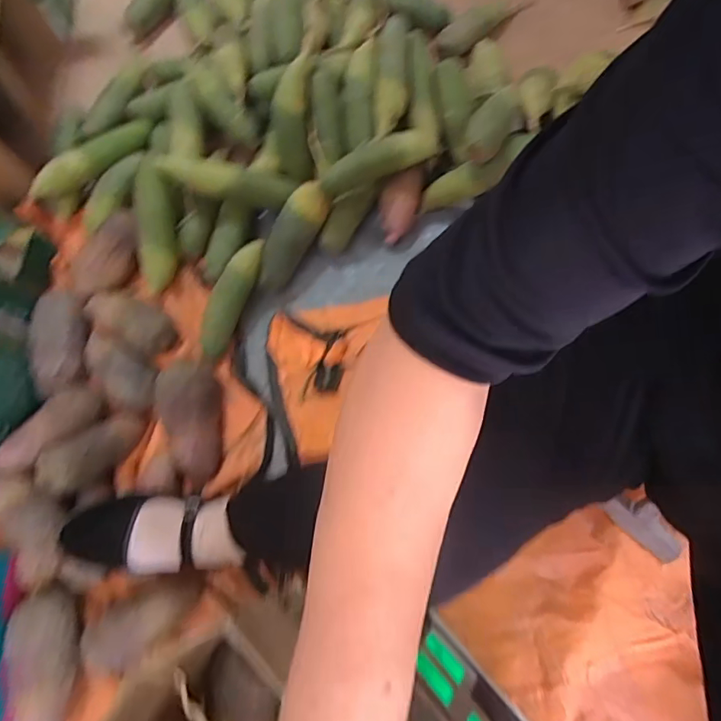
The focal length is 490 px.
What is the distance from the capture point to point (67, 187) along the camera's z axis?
82.7 centimetres

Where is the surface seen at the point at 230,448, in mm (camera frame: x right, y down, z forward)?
(-189, 126, 735)

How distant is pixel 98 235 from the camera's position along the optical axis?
0.783m

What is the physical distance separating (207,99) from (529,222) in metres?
0.789

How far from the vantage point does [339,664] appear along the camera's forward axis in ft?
0.679

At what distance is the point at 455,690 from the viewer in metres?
0.585

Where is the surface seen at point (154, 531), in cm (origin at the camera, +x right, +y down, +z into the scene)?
(-24.4, 20.2, 60.8)

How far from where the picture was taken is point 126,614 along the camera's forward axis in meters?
0.625

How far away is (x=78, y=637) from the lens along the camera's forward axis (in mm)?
634

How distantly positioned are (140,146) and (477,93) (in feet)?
1.999

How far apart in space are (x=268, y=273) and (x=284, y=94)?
0.909 ft

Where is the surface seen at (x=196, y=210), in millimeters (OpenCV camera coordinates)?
(-262, -244, 789)

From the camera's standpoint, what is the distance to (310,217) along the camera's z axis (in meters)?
0.764

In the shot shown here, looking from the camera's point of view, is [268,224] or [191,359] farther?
[268,224]

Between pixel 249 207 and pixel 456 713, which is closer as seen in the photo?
pixel 456 713

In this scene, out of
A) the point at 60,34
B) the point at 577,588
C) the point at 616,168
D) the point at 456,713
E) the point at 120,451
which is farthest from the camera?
the point at 60,34

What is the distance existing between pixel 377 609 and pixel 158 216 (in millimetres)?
655

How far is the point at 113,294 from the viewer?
2.542 feet

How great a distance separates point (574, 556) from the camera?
0.643m

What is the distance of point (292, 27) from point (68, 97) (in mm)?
508

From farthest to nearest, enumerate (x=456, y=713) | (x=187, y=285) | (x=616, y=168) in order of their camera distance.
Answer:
(x=187, y=285) > (x=456, y=713) > (x=616, y=168)

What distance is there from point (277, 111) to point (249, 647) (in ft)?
2.390
